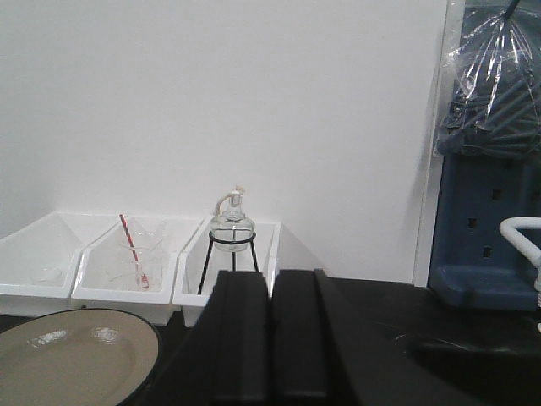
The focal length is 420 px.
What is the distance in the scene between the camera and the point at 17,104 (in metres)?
0.82

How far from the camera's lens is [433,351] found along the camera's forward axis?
635 millimetres

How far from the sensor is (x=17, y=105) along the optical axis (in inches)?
32.29

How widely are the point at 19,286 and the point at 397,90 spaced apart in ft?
2.34

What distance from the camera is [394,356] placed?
75 mm

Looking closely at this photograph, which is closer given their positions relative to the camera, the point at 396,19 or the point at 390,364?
the point at 390,364

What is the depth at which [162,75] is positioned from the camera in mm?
785

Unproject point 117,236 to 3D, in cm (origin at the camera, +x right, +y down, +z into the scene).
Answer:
(-27.7, 8.4, 76.9)

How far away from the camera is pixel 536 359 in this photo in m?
0.63

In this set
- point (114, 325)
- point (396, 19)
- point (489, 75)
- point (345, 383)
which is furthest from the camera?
point (396, 19)

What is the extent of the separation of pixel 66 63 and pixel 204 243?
0.43 m

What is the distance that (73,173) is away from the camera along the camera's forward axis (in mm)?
848

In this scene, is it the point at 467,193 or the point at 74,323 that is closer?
the point at 74,323

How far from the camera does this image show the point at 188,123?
31.66 inches

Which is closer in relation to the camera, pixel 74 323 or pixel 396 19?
pixel 74 323

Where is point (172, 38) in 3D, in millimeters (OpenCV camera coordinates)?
(-176, -277, 767)

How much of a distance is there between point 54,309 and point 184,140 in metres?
0.37

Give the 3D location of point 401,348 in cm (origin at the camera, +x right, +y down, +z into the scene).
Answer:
(20.0, 24.0, 63.9)

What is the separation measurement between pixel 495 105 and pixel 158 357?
0.62m

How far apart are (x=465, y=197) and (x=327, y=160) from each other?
257 millimetres

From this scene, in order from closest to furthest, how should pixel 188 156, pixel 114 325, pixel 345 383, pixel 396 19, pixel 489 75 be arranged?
pixel 345 383
pixel 114 325
pixel 489 75
pixel 396 19
pixel 188 156

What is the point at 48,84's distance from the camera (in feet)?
2.64

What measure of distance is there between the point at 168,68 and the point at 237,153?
7.93 inches
